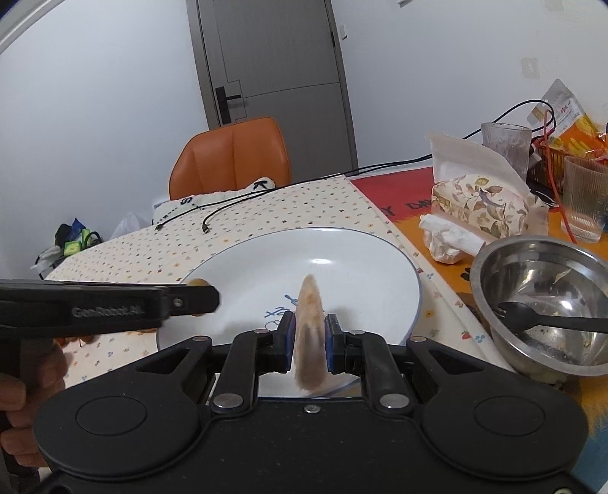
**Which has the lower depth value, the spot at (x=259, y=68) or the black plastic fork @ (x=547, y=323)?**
the black plastic fork @ (x=547, y=323)

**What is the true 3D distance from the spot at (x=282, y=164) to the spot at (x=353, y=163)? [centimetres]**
112.7 centimeters

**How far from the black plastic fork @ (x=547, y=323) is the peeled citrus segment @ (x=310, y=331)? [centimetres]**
18.6 centimeters

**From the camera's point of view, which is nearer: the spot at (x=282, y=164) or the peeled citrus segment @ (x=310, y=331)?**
the peeled citrus segment @ (x=310, y=331)

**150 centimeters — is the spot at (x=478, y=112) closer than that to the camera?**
yes

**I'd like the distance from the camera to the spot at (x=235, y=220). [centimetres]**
48.0 centimeters

